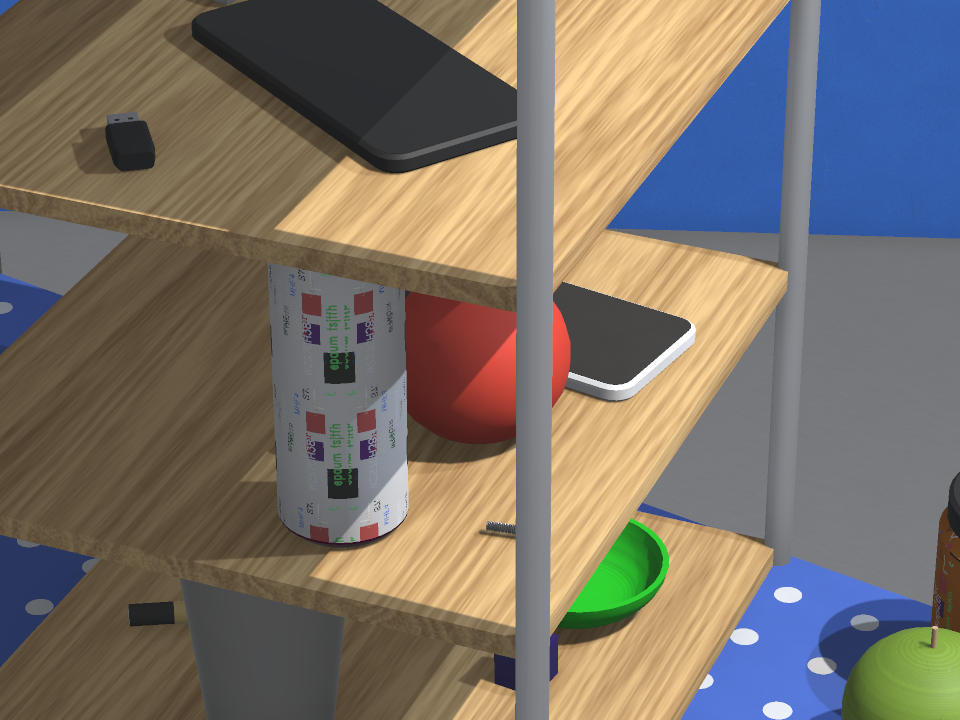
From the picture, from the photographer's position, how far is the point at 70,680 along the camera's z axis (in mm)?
1488

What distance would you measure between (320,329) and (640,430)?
189mm

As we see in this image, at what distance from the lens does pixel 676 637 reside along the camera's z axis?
1516mm

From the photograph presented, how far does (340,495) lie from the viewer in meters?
1.288

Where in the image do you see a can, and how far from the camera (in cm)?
[338, 406], 126.7 cm

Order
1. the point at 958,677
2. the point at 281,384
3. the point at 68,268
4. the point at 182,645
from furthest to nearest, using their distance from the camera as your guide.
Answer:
the point at 68,268
the point at 182,645
the point at 958,677
the point at 281,384

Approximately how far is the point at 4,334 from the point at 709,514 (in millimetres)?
1588

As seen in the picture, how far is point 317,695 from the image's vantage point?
1.415 meters

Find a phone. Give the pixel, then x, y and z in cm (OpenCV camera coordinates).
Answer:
[365, 78], at (-4.6, -11.3, 130.6)

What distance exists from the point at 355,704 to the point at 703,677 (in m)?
0.162

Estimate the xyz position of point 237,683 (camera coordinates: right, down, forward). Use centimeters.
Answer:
(-10.4, 13.9, 140.1)

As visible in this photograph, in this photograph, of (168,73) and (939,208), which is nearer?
(168,73)

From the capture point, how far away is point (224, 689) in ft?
4.618

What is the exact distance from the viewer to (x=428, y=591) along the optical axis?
1279 mm

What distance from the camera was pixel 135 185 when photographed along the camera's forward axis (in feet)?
4.081

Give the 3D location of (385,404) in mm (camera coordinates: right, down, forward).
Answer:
(-37, 17, 1276)

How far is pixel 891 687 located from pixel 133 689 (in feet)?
1.133

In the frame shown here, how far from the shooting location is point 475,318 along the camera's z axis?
133.2cm

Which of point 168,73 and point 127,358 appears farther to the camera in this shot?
point 127,358
